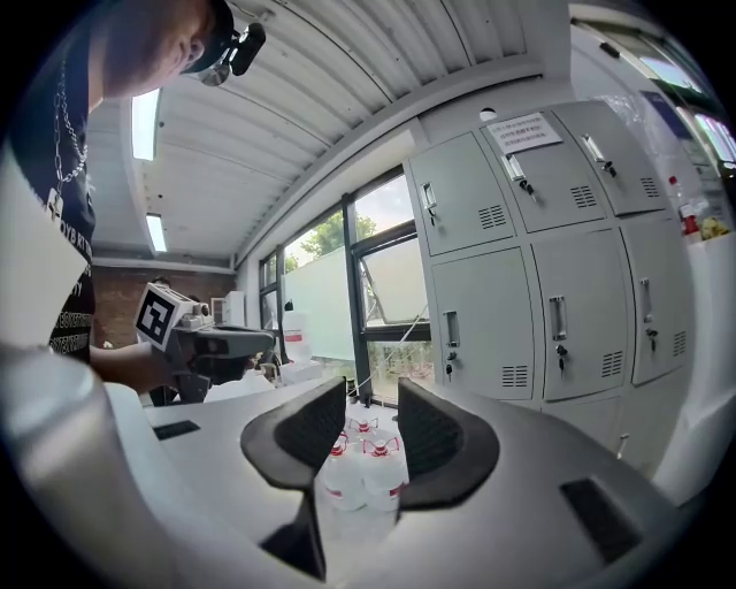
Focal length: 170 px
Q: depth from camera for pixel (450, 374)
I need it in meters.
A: 0.478 meters
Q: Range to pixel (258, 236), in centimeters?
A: 260.6 centimeters
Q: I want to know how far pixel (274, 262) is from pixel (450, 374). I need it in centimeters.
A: 349.4 centimeters
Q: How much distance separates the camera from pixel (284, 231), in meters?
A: 2.445 meters
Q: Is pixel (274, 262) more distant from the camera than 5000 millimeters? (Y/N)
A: N
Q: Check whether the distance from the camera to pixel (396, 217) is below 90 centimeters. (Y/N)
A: N
